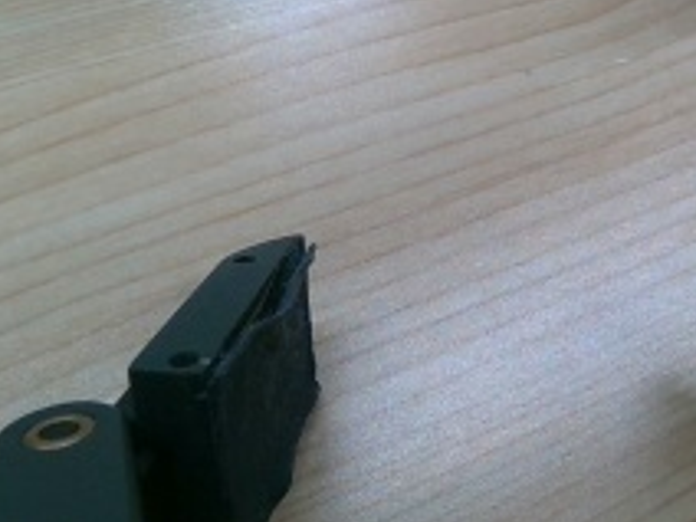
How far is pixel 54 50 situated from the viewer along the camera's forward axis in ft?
0.485

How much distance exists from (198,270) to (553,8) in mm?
90

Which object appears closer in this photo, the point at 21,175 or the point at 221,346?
the point at 221,346

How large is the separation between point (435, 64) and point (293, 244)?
0.065 m

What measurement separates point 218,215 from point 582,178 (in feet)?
0.212

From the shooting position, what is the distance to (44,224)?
12.8 centimetres

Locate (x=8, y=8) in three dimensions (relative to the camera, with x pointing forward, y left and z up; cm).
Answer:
(15.4, 6.7, 5.0)

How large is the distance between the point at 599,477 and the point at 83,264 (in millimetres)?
88

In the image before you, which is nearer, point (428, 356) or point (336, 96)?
point (428, 356)

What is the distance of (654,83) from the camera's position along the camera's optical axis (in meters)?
0.135

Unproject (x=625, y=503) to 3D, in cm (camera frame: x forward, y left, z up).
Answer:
(9.7, -4.0, -3.5)

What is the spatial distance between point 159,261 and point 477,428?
2.31 inches

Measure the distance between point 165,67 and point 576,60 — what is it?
0.264 ft

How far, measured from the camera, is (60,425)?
0.070m

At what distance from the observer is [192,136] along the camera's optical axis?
13.5 centimetres

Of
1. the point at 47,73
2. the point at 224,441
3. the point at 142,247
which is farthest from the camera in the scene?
the point at 47,73

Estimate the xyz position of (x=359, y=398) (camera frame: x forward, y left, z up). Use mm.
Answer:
(108, -2, -21)

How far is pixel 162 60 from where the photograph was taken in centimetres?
14.5

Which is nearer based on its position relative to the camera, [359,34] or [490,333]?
[490,333]

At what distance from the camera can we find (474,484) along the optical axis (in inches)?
3.96

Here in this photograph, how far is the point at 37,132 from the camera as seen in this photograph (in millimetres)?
138

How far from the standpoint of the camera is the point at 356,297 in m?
0.117

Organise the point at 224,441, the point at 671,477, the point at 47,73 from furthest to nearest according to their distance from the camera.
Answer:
the point at 47,73, the point at 671,477, the point at 224,441
